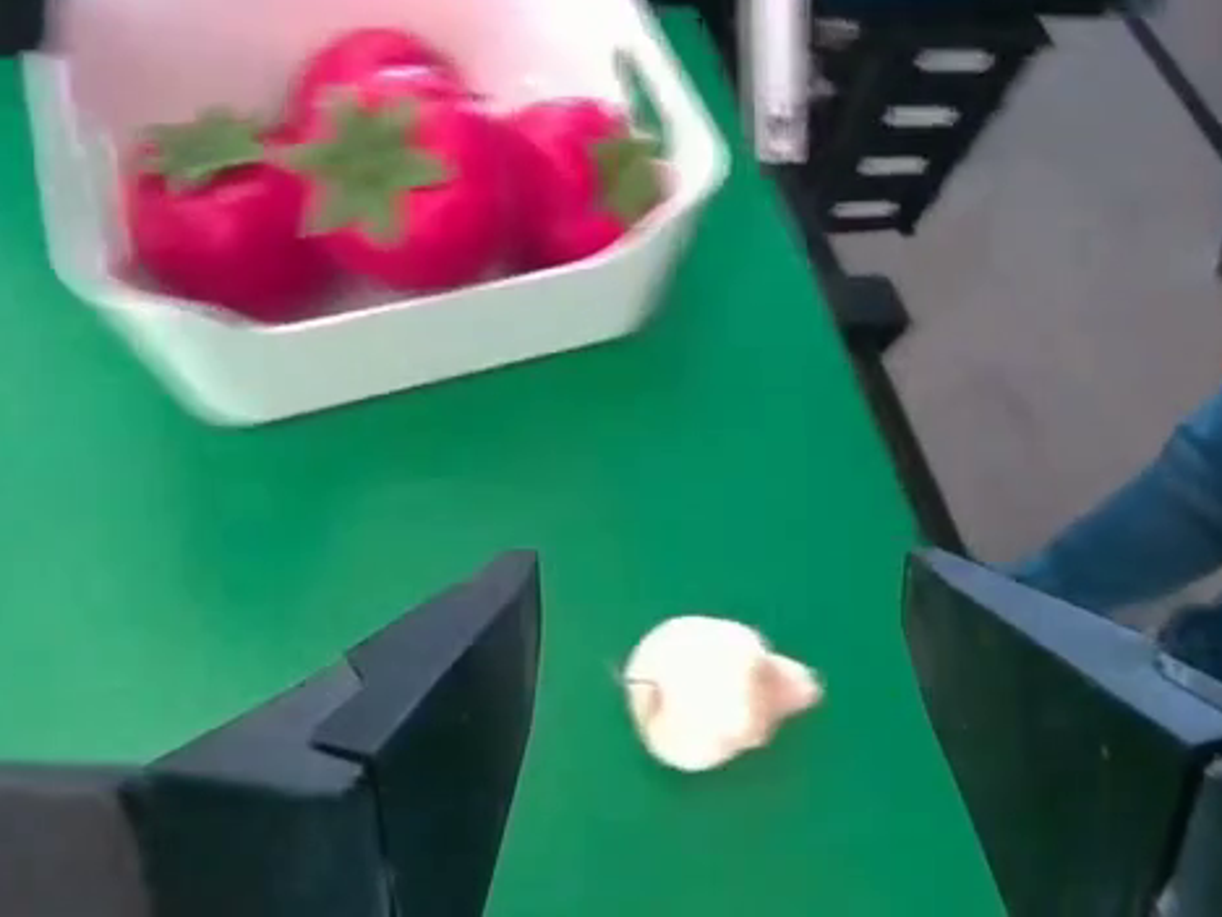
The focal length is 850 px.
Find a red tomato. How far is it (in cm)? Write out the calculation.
Position in the image: (364, 53)
Opposite edges: (293, 83), (444, 55)
Size in the image = √((444 − 293)² + (83 − 55)²) = 154 px
Physical size ≈ 5.7 cm
Distance from the camera = focal length × physical size ÷ size in the image = 850 × 5.7 ÷ 154 = 31.5 cm
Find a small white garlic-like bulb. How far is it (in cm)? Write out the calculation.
Position in the image: (711, 685)
Opposite edges: (636, 722), (774, 653)
Size in the image = √((774 − 636)² + (722 − 653)²) = 154 px
Physical size ≈ 4.7 cm
Distance from the camera = focal length × physical size ÷ size in the image = 850 × 4.7 ÷ 154 = 25.9 cm
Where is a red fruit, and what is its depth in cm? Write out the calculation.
Position in the image: (591, 181)
Opposite edges: (579, 100), (595, 251)
Size in the image = √((595 − 579)² + (251 − 100)²) = 152 px
Physical size ≈ 5.0 cm
Distance from the camera = focal length × physical size ÷ size in the image = 850 × 5.0 ÷ 152 = 28.0 cm
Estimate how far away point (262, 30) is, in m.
0.308
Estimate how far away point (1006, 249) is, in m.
1.550
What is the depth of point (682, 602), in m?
0.294
